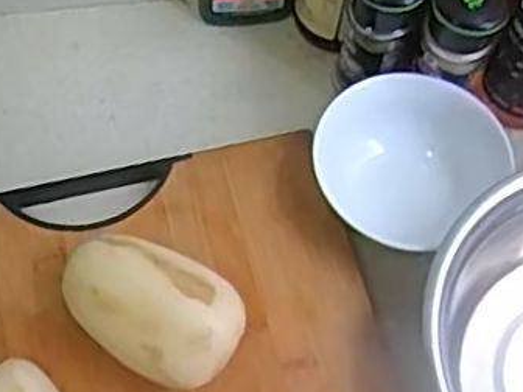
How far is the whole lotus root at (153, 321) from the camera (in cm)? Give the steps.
Edges: (65, 263), (234, 354)
Real size ≈ 10.0 cm
Apparent size = √((234 − 65)² + (354 − 263)²) = 192 px
Focal length ≈ 910 px
Depth = focal length × real size / apparent size = 910 × 10.0 / 192 = 47.4 cm
